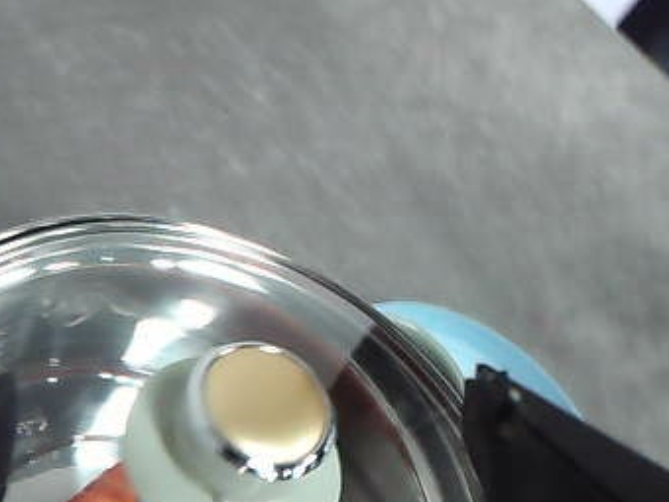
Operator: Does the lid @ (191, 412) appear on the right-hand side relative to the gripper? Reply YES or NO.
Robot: NO
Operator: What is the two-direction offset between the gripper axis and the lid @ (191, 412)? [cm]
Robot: left by 1.4 centimeters, then down by 6.5 centimeters
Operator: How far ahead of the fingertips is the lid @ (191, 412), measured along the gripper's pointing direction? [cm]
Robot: 9.8 centimeters
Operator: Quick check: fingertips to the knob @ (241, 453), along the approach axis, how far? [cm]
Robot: 8.9 centimeters
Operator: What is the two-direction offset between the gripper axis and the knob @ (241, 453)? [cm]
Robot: left by 0.1 centimeters, then down by 7.3 centimeters
